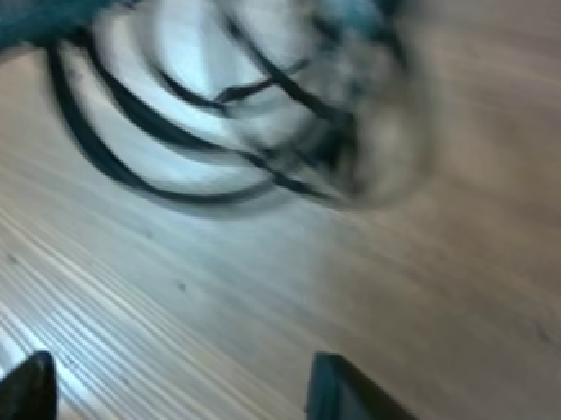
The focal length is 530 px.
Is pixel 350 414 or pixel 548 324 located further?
pixel 548 324

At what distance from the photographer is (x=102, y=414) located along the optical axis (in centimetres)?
41.4

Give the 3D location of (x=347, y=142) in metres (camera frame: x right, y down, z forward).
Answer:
(0.047, -0.049, 0.395)

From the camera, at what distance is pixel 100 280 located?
43.7 centimetres

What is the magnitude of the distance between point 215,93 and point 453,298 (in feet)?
0.765

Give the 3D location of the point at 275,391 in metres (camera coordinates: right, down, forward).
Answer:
(-0.005, 0.126, 0.379)

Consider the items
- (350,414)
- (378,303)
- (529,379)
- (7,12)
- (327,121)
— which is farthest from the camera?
(327,121)

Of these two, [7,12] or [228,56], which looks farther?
[228,56]

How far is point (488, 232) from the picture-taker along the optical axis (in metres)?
0.358

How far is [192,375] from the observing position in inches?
15.68

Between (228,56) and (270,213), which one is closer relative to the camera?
(270,213)

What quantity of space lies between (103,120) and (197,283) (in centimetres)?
17.9

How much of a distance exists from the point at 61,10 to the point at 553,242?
12.12 inches

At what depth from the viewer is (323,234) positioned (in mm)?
388

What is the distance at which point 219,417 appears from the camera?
0.386 metres

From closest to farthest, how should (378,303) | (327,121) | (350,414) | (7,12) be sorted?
(350,414) → (7,12) → (378,303) → (327,121)

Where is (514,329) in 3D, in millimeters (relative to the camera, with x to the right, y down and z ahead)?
(136, 70, 344)

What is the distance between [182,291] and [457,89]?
0.807ft

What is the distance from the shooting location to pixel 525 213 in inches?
13.93

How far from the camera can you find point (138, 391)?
1.342 ft

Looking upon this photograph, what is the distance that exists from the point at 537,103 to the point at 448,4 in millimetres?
94

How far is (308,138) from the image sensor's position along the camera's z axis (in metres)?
0.405

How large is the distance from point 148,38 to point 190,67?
0.052m
